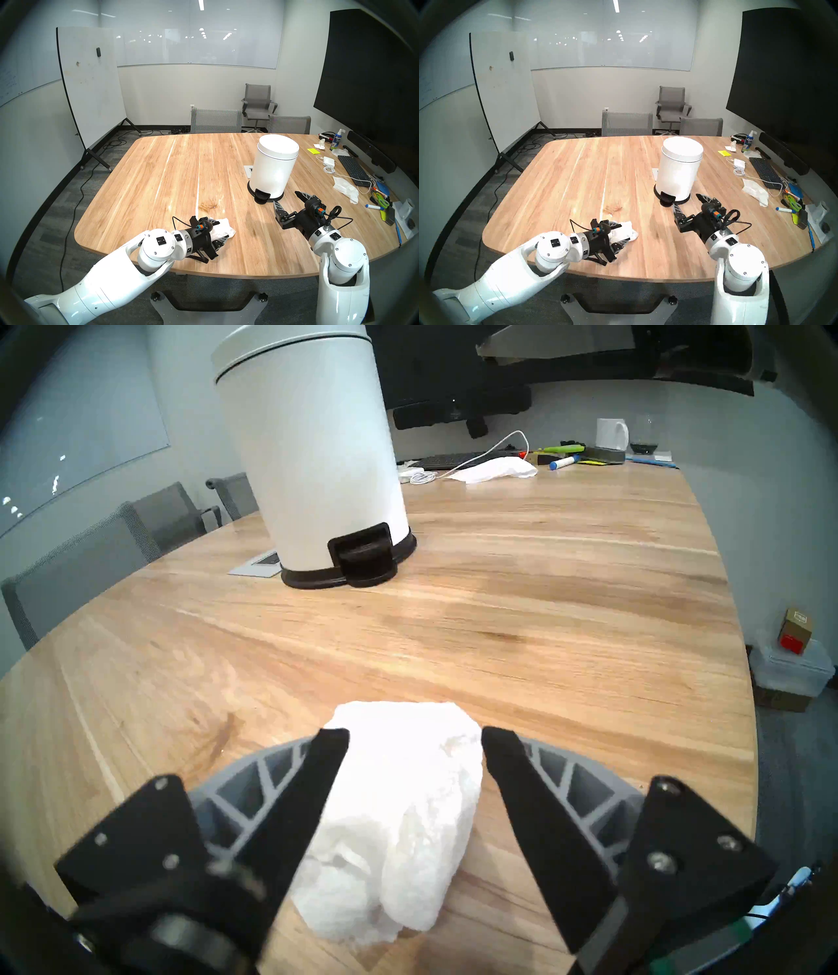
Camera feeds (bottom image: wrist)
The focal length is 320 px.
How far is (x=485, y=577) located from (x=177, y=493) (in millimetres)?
2654

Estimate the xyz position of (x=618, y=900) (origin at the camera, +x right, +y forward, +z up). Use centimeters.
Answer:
(3.3, 4.3, -4.1)

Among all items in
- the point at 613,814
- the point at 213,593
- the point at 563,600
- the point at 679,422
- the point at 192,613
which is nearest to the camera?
the point at 613,814

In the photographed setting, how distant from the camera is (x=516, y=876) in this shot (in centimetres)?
11.0

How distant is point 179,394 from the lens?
62.54 inches

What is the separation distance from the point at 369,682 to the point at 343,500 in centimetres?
19.9

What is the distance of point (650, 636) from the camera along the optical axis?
0.198 meters

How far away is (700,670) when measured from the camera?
167mm

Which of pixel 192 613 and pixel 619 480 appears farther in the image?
pixel 619 480

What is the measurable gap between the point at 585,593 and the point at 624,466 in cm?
62.6

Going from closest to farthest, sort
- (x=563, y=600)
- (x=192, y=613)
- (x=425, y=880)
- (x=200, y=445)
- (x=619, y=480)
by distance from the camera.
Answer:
1. (x=425, y=880)
2. (x=563, y=600)
3. (x=192, y=613)
4. (x=619, y=480)
5. (x=200, y=445)

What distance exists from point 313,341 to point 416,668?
29.0cm

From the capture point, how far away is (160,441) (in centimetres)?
184.3

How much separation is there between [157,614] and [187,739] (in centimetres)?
30.9

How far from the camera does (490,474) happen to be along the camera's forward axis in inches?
27.01

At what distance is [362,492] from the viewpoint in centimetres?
31.4

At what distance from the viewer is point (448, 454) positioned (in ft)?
3.466

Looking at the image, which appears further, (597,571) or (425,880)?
(597,571)

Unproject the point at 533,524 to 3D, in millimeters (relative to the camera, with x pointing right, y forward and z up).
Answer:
(152, 403, 161)

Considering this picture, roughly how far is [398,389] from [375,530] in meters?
0.959

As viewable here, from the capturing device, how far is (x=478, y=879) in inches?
4.40

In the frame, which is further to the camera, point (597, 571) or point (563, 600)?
point (597, 571)

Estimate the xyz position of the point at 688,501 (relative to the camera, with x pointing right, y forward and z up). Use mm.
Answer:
(408, 405, 220)
